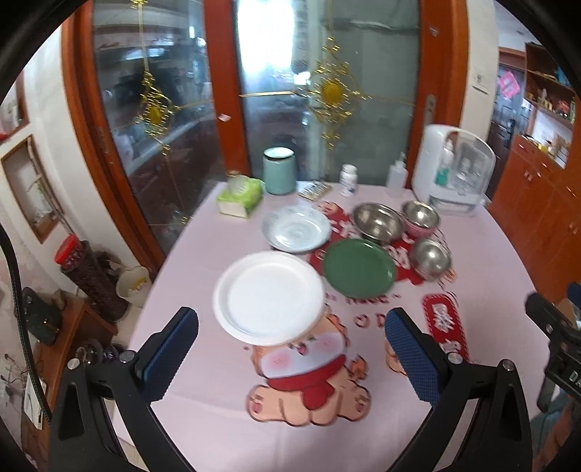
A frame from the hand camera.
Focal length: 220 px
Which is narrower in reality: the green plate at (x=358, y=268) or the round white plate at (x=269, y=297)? the green plate
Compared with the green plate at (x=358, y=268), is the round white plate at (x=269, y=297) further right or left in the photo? left
